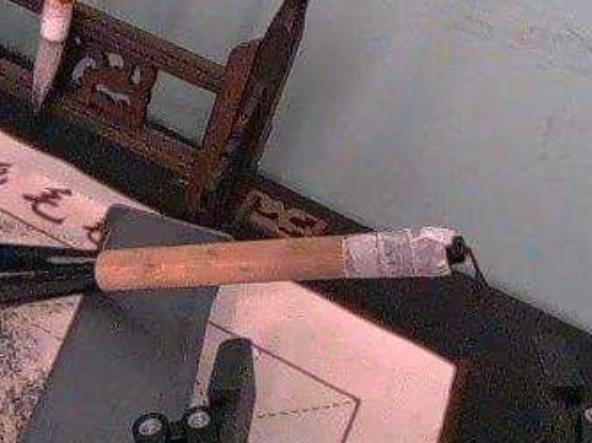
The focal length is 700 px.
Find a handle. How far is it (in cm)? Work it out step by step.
Pixel: (406, 252)
Edge pixels: (96, 268), (455, 251)
Apparent size = √((455 − 96)² + (268 − 251)²) = 359 px
Actual size ≈ 11.3 cm
Distance = focal length × actual size / apparent size = 700 × 11.3 / 359 = 22.0 cm
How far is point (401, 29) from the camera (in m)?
0.406
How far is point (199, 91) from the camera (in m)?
0.448
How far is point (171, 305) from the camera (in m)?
0.241
